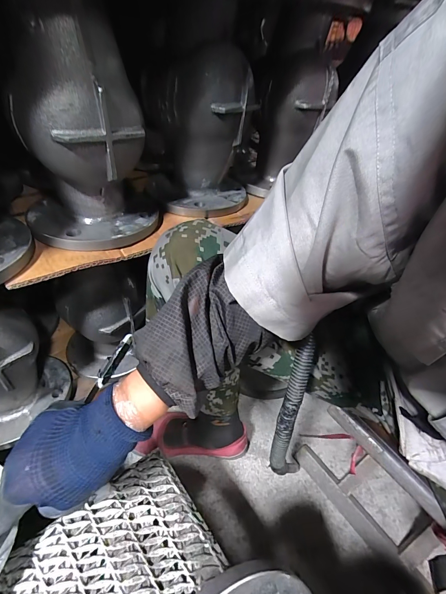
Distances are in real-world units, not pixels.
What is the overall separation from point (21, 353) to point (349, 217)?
42.6 cm

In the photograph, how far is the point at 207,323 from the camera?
0.262m

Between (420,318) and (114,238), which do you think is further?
(114,238)

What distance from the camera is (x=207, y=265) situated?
0.923 ft

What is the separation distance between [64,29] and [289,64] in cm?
30.6

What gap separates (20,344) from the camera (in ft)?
1.260

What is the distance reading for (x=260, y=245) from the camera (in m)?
0.238

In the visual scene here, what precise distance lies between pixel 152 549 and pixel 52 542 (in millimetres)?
110

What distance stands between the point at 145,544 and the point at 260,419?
0.367 meters

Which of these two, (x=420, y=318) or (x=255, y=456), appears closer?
(x=420, y=318)

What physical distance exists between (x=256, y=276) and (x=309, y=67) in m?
0.392

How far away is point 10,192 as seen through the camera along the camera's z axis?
43.4 centimetres

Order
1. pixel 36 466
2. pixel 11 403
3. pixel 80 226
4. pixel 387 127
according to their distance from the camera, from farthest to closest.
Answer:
pixel 11 403
pixel 80 226
pixel 36 466
pixel 387 127

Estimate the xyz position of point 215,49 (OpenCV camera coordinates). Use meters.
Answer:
(-0.009, -0.288, 0.333)

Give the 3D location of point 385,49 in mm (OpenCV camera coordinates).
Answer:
(89, -136, 158)

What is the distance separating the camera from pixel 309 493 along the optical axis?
55.6 centimetres

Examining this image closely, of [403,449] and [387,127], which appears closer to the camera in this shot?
[387,127]

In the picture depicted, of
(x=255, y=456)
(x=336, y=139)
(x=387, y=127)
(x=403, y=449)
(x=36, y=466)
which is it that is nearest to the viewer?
(x=387, y=127)

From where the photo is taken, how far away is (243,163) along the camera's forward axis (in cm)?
64.0

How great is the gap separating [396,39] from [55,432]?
1.210 ft

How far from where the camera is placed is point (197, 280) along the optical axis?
10.76 inches

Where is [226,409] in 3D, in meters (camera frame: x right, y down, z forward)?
(0.007, 0.197, 0.500)

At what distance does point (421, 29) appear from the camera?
0.458ft
